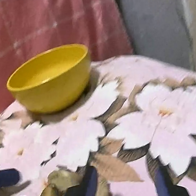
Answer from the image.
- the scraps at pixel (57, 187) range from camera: 147mm.
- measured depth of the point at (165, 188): 84mm.
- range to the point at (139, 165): 151mm.
